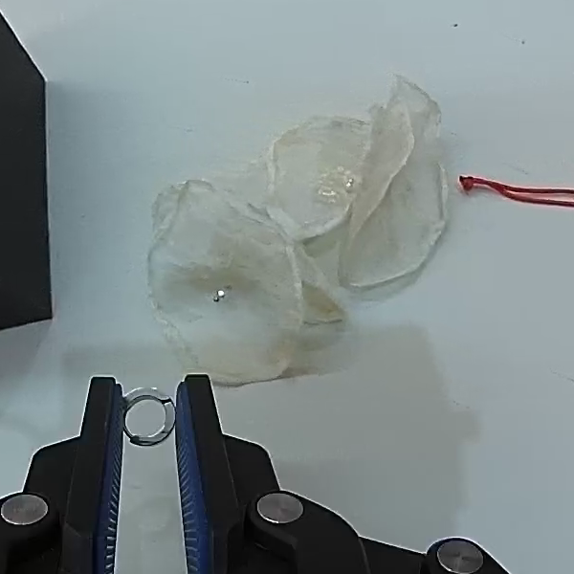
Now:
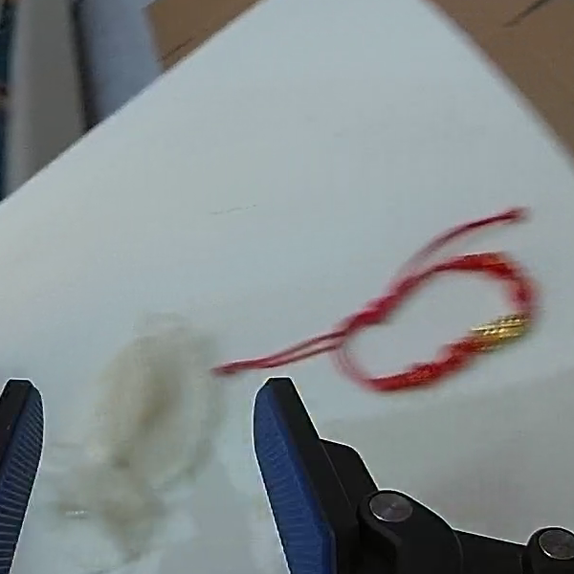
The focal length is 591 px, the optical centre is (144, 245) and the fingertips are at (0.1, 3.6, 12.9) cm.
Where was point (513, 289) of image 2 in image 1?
out of view
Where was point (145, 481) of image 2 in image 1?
[350, 277]
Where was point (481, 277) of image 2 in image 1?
out of view
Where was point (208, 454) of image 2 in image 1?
[422, 270]
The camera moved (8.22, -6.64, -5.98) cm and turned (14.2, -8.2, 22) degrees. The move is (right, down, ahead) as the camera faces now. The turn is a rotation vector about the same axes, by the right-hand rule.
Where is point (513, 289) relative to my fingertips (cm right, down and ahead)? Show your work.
Same point in image 1: out of view, so can't triangulate
Estimated depth ≈ 15.0 cm
Right of the camera ≈ 11.0 cm
Down from the camera ≈ 1.3 cm
From the fingertips = (right, down, depth) − fingertips = (11.0, 1.3, 15.0) − (0.1, 3.6, 12.9) = (10.9, -2.3, 2.1) cm
If I closed now, would that point be between the fingertips? no
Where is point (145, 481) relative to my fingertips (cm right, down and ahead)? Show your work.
Same point in image 1: (350, 277)
Lens distortion: large, but it mostly cancels out here
With the camera's turn undone = (350, 277) rotated by (-14.2, 8.2, -22) degrees = (482, 326)
Disparity in x = 482 − 145 = 337 px
Pixels from centre = 482 − 144 = 338 px
Depth = (focal length × move right − pixels from centre × move ahead) ÷ disparity = (591 × 8.22 − 338 × (-5.98)) ÷ 337 = (4858.02 − (-2021.24)) ÷ 337 = 6879.26 ÷ 337 = 20.4 cm
Right of the camera ≈ 0.1 cm
Down from the camera ≈ 8.6 cm
From the fingertips = (right, down, depth) − fingertips = (0.1, 8.6, 20.4) − (0.1, 3.6, 12.9) = (0.0, 5.0, 7.5) cm
If I closed now, would that point be between the fingertips? no
